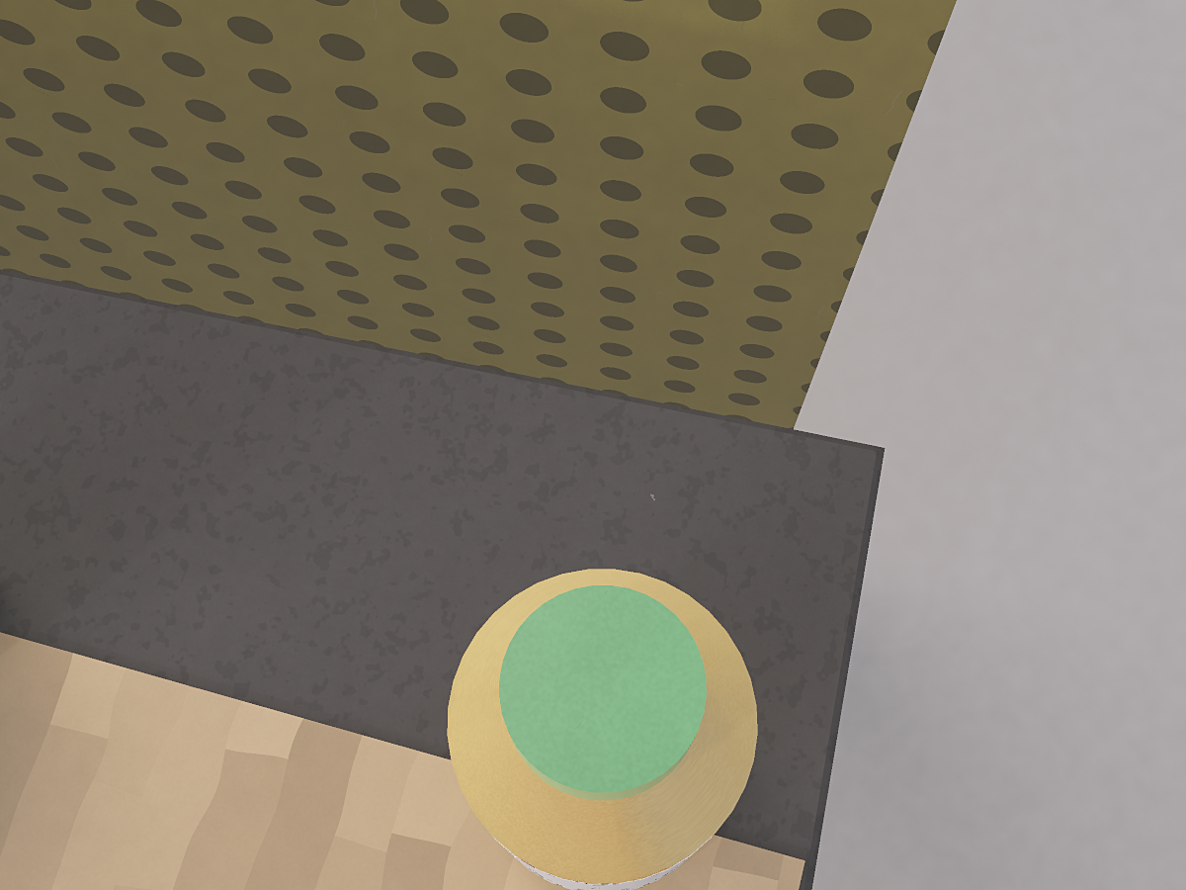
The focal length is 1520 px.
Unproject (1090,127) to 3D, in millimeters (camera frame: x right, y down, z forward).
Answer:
(426, -272, 1305)

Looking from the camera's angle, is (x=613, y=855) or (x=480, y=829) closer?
(x=613, y=855)

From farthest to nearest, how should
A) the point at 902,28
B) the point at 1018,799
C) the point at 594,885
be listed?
the point at 1018,799 → the point at 902,28 → the point at 594,885

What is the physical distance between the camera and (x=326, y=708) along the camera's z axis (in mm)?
338

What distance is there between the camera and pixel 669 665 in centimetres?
22.1

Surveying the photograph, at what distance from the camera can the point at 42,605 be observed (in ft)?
1.13

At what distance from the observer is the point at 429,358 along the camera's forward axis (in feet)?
1.20

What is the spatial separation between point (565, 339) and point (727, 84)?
300 mm

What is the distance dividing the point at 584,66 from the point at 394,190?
167 millimetres

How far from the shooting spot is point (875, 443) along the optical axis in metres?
1.22

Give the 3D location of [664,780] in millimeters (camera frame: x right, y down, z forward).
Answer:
(11, 51, 232)

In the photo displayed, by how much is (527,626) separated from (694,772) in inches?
1.48

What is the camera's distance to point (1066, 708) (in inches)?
45.38

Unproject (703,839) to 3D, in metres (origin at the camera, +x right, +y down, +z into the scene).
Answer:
(0.018, 0.064, 0.247)

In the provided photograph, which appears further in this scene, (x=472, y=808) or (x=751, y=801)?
(x=751, y=801)

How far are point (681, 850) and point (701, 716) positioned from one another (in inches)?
1.49

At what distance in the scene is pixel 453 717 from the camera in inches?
9.93

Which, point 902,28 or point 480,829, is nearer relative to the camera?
point 480,829

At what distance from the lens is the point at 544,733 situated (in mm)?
218

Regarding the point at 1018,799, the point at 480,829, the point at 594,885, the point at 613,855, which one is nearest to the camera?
the point at 613,855

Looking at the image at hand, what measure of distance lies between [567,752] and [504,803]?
0.03 meters

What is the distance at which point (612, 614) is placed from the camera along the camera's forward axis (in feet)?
0.73

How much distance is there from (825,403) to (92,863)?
3.141ft
